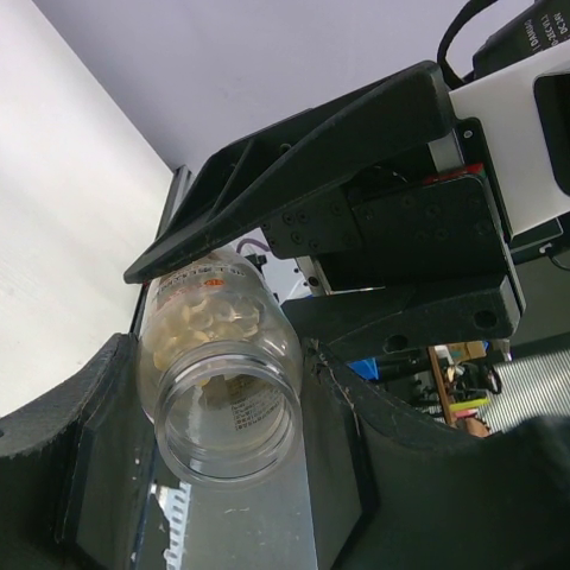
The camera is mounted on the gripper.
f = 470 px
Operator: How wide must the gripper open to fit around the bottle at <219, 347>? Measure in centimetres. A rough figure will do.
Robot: 5 centimetres
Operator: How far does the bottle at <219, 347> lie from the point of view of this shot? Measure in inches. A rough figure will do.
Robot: 4 inches
